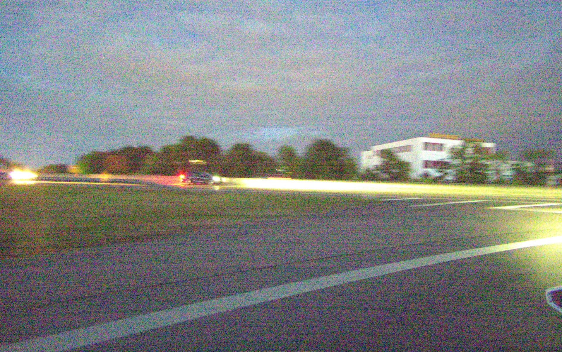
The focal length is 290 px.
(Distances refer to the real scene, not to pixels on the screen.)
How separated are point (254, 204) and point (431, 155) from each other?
76.7 metres

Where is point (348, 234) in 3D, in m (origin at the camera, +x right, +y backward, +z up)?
(1.48, -6.53, -1.23)

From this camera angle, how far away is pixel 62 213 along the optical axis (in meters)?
8.40

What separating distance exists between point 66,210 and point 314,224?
7460 mm

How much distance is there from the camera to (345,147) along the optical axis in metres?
78.4

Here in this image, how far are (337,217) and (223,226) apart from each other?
3.77 meters

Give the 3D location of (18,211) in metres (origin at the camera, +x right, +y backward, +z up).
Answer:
(-7.64, -8.32, -0.93)

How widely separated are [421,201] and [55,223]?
53.9 feet

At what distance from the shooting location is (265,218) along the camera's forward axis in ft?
28.5

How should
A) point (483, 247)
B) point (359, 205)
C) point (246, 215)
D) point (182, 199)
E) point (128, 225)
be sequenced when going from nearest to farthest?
point (483, 247) → point (128, 225) → point (246, 215) → point (182, 199) → point (359, 205)

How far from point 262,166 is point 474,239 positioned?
5619 centimetres

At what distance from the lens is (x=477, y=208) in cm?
1352

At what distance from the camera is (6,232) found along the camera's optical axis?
5551 mm

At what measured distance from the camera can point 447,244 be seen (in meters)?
5.88

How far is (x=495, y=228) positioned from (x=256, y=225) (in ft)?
21.7

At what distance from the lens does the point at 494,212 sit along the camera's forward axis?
11.9m

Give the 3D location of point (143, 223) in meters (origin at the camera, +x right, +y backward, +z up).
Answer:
(-3.24, -6.67, -1.01)

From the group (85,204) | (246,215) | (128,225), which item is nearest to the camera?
(128,225)

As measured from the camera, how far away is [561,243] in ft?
21.0

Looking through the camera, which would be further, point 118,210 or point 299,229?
point 118,210

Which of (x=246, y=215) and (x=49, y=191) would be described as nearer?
(x=246, y=215)

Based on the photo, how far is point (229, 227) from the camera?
6948mm

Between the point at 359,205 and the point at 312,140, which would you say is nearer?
the point at 359,205
